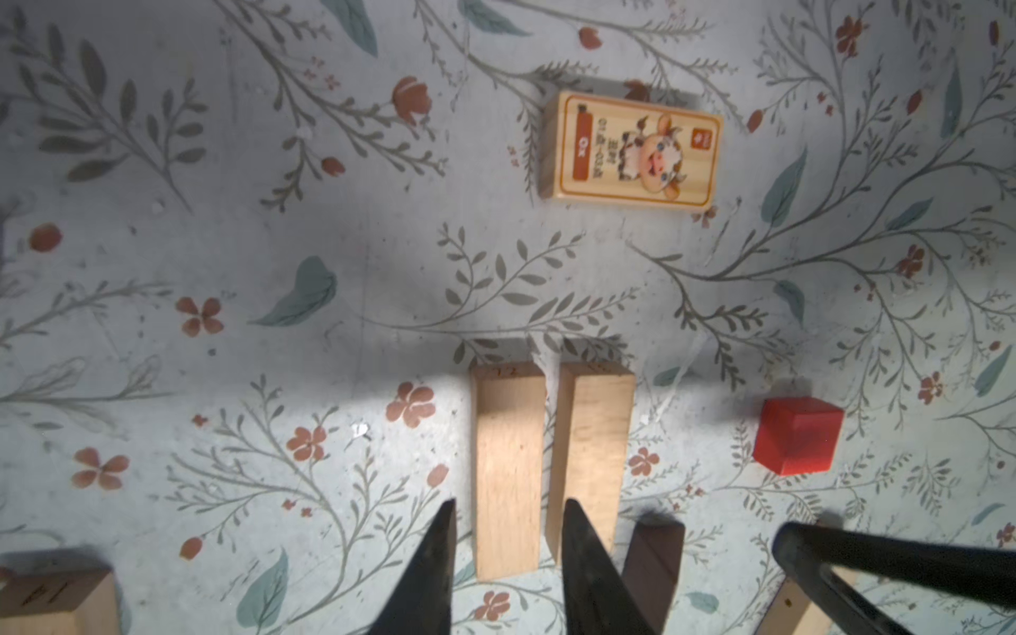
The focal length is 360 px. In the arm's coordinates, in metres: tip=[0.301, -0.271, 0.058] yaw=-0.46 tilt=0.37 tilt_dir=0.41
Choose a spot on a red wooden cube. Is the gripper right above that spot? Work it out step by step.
Red wooden cube: at (797, 434)
Going straight down, the gripper lands at: (482, 458)
Gap right in the picture ≈ 0.141 m
Gap up in the picture ≈ -0.009 m, ignoring height (the point only appears above the landing spot because of the viewpoint)
Picture right, in the arm's axes = (cos(yaw), sin(yaw)) = (cos(-0.46), sin(-0.46)) = (0.896, -0.444)
Picture up, in the arm's axes = (-sin(yaw), cos(yaw)) = (0.444, 0.896)
Move = gap right · picture right + gap up · picture up = 0.141 · (0.896, -0.444) + (-0.009) · (0.444, 0.896) = (0.122, -0.071) m
Goal = tip + move = (0.301, -0.271) + (0.122, -0.071) = (0.423, -0.342) m
Length of the move = √(0.122² + (-0.071)²) = 0.141 m
Lined up (within 0.02 m)? 0.141 ≥ 0.02, so no
